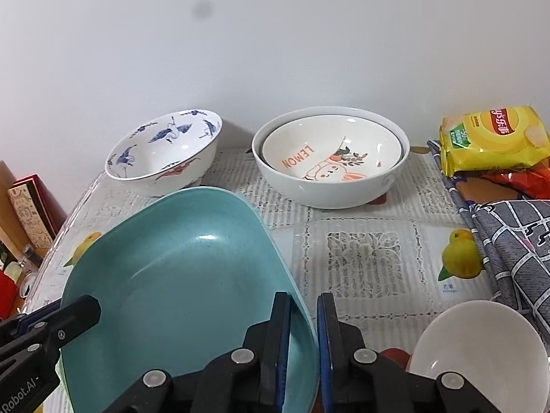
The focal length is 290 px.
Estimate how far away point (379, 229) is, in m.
0.31
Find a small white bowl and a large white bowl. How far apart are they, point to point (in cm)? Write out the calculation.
Small white bowl: pixel (324, 148), depth ≈ 41.3 cm
Large white bowl: pixel (321, 195), depth ≈ 29.6 cm
Offset in the image plane ≈ 8.5 cm
Depth offset = 41.3 - 29.6 = 11.7 cm
Distance = sqrt(offset in the image plane^2 + depth offset^2) = sqrt(8.5^2 + 11.7^2) = 14.5 cm
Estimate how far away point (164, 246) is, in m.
0.16
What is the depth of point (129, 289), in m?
0.15
